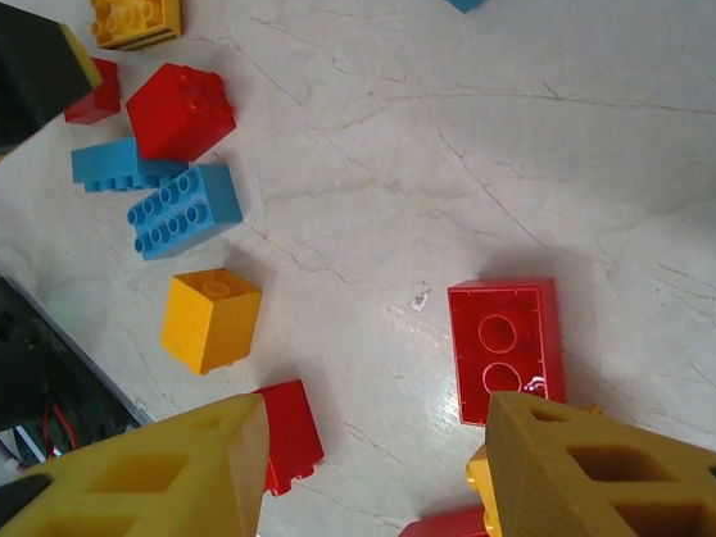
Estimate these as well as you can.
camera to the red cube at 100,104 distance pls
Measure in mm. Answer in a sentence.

Seen from the camera, the red cube at 100,104 lies at a depth of 304 millimeters.

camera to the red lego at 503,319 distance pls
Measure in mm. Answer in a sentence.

Seen from the camera, the red lego at 503,319 lies at a depth of 166 millimeters.

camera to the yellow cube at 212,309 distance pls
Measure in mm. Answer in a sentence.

Seen from the camera, the yellow cube at 212,309 lies at a depth of 229 millimeters.

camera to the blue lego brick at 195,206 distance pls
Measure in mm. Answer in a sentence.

Seen from the camera, the blue lego brick at 195,206 lies at a depth of 244 millimeters.

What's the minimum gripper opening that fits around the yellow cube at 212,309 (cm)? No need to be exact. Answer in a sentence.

From the image, the width of the yellow cube at 212,309 is estimated at 4 centimeters.

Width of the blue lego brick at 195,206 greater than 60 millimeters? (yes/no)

no

